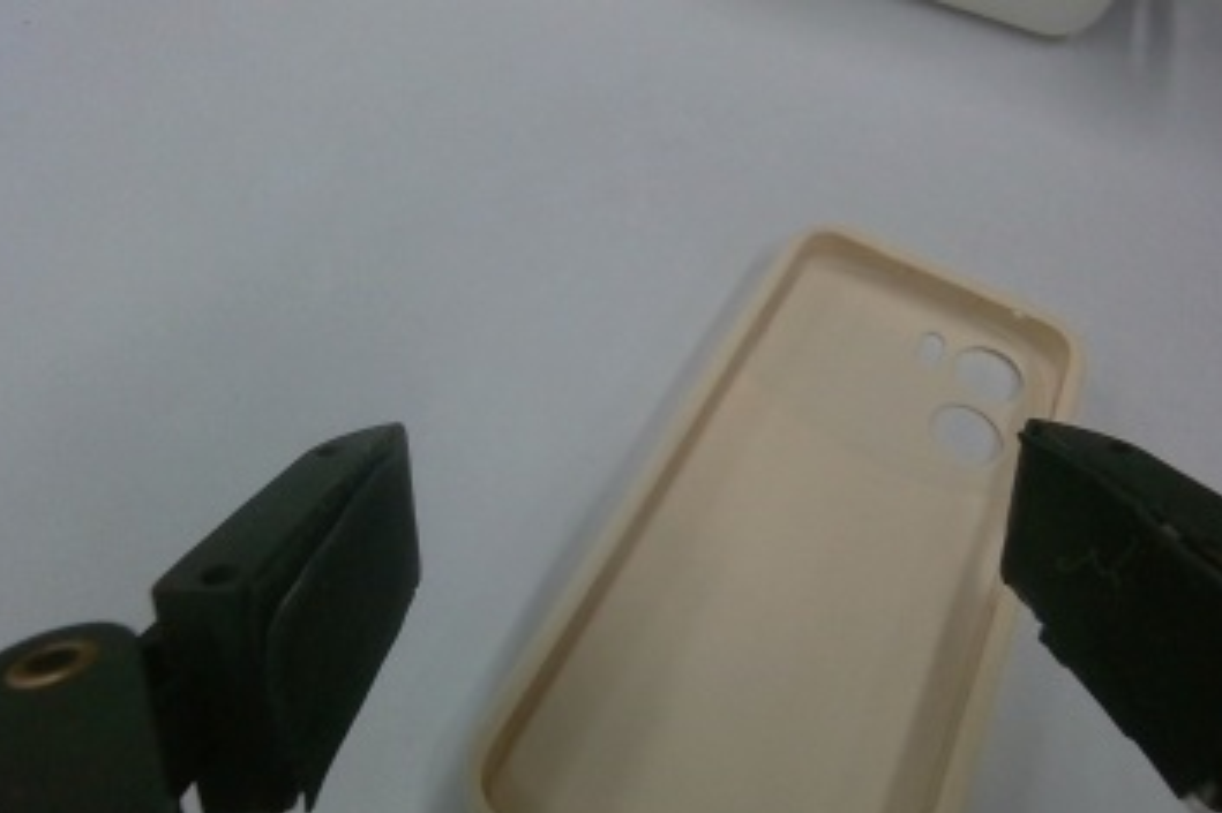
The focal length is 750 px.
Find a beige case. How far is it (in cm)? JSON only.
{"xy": [752, 690], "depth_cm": 14.8}
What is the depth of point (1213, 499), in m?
0.07
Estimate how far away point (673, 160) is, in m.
0.23
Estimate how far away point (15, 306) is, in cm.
18.2
